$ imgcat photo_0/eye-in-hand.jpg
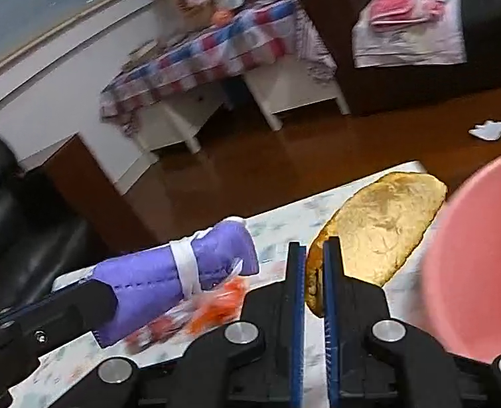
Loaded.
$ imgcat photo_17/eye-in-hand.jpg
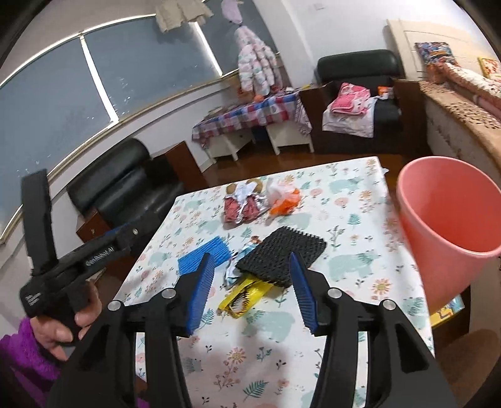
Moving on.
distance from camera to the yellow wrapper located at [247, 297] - 0.7 feet
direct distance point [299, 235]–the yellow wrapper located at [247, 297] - 0.4 feet
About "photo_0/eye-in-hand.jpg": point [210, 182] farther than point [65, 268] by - 2.2 feet
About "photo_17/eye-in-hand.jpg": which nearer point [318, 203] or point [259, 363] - Point [259, 363]
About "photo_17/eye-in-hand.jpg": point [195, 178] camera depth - 4.1 feet
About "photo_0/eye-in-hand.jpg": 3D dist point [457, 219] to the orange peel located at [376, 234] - 0.5 feet
